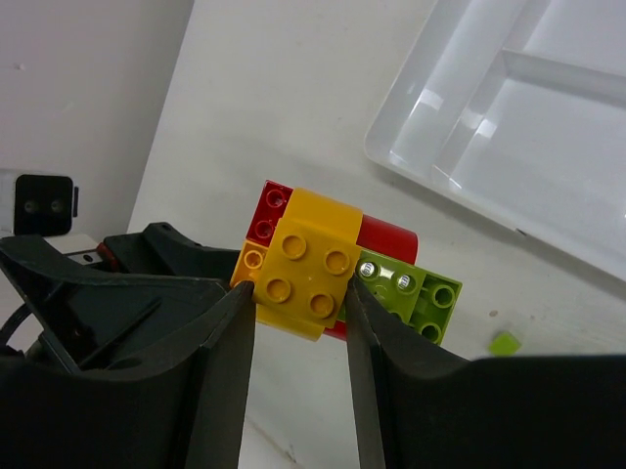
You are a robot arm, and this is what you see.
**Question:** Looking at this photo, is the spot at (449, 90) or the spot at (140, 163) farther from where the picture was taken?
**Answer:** The spot at (140, 163), I'd say.

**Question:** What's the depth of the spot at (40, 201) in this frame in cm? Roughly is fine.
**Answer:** Around 25 centimetres.

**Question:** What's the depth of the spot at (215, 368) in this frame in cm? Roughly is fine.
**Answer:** Looks like 8 centimetres.

